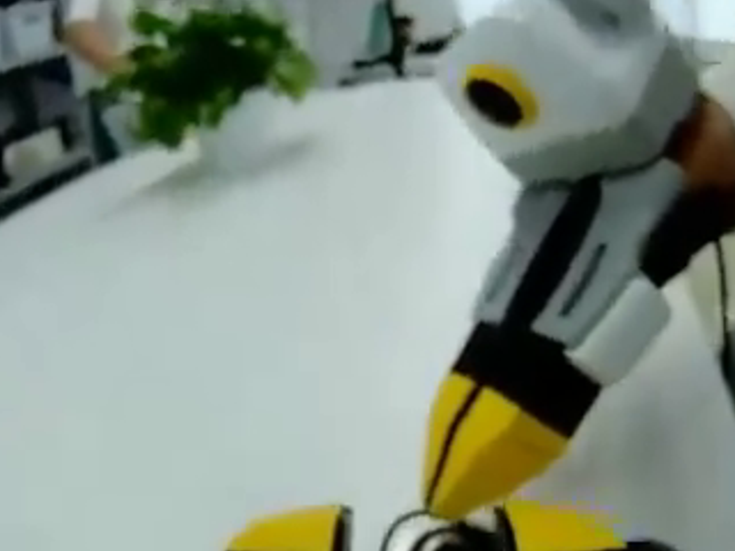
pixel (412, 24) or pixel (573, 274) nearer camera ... Pixel (573, 274)
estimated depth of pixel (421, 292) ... 13.9 inches
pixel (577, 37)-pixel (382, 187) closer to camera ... Pixel (577, 37)
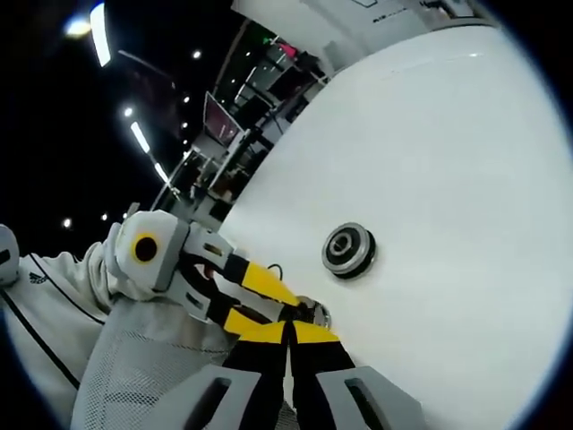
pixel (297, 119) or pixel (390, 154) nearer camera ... Pixel (390, 154)
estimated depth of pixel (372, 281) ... 4.8 inches
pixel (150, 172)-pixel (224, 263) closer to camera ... Pixel (224, 263)
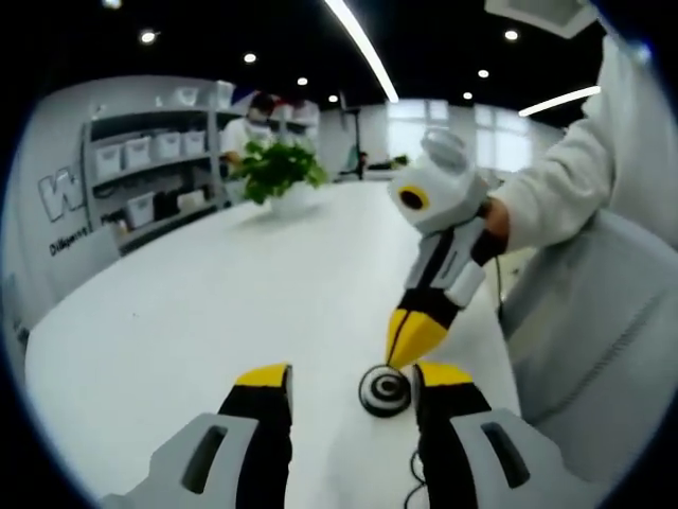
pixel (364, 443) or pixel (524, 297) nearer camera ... Pixel (364, 443)
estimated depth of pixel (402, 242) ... 20.4 inches
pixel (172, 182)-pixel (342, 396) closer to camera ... Pixel (342, 396)
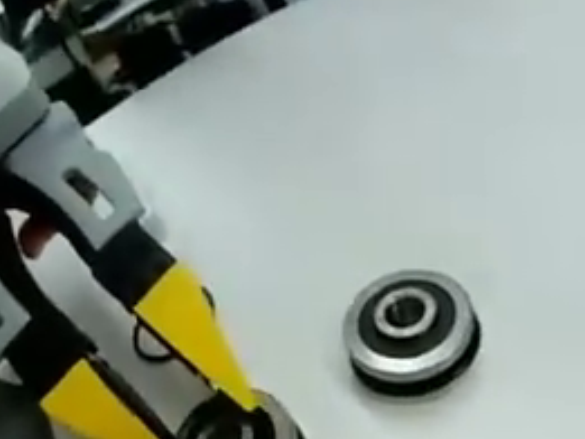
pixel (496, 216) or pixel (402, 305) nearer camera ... Pixel (402, 305)
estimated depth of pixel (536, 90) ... 10.0 inches
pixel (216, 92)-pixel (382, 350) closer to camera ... Pixel (382, 350)
